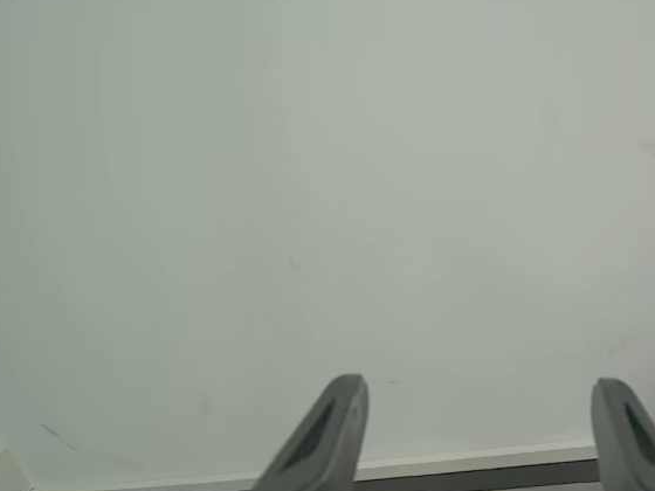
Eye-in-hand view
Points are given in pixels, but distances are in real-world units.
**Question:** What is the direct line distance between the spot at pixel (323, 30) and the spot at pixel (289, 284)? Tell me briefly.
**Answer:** Close to 28.5cm.

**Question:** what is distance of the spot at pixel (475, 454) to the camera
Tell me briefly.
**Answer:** Around 73.6cm.

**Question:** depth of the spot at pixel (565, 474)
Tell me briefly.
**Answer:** Close to 69.8cm.

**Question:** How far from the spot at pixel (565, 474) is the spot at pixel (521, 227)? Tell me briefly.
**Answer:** Approximately 35.8cm.

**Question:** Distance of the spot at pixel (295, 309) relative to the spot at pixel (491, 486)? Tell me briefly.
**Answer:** It's about 36.8cm.

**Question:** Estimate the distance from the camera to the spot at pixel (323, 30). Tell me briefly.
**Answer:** Depth: 63.5cm.

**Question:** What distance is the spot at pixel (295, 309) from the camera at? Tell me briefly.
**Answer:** 75.1cm, roughly.

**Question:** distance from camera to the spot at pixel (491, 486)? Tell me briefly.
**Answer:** It's roughly 74.3cm from the lens.

